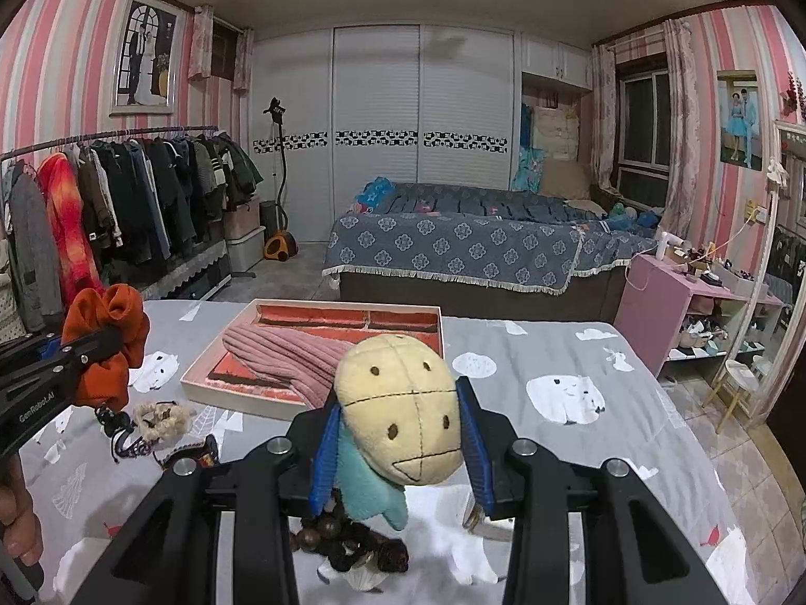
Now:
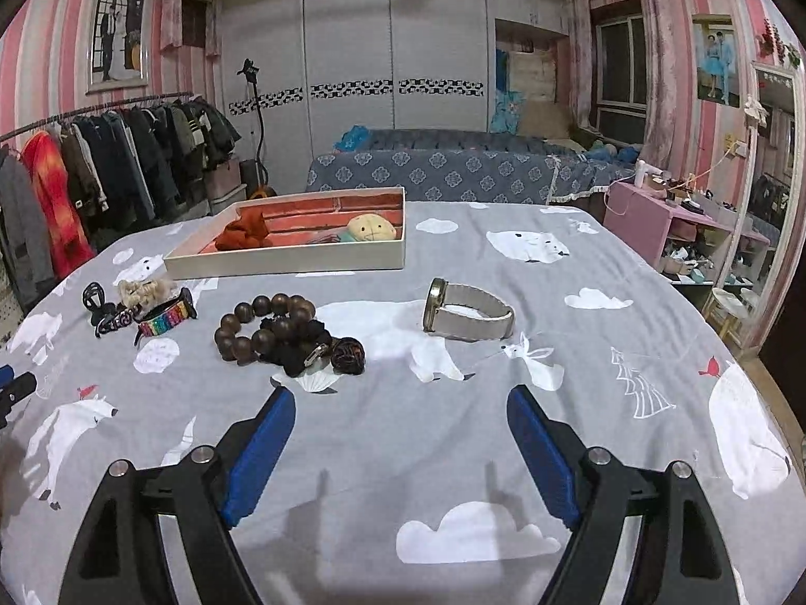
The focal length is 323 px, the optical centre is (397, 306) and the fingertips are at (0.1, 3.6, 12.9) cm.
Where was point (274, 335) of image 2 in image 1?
[319, 534]
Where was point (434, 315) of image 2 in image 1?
[477, 523]
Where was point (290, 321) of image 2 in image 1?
[335, 521]
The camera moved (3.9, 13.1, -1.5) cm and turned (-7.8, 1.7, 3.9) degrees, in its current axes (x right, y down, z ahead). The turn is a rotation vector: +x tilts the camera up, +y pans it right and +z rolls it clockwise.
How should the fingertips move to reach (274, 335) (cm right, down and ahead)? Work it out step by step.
Match in image 1: (319, 534)
Lens distortion: too large to triangulate
Estimated depth ≈ 23.6 cm
Right of the camera ≈ -9.5 cm
Down from the camera ≈ 2.2 cm
From the fingertips = (right, down, depth) − fingertips = (-9.5, 2.2, 23.6) − (0.1, 3.6, 12.9) = (-9.6, -1.4, 10.7) cm
Would closing now pinch that exact spot? no
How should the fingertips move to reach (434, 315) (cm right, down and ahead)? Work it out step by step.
Match in image 1: (477, 523)
Lens distortion: too large to triangulate
Estimated depth ≈ 25.0 cm
Right of the camera = (x − centre x) × depth ÷ focal length = (434 − 397) × 25.0 ÷ 323 = 2.9 cm
Down from the camera = (y − centre y) × depth ÷ focal length = (315 − 306) × 25.0 ÷ 323 = 0.7 cm
From the fingertips = (right, down, depth) − fingertips = (2.9, 0.7, 25.0) − (0.1, 3.6, 12.9) = (2.8, -2.9, 12.1) cm
Would closing now pinch that exact spot? no
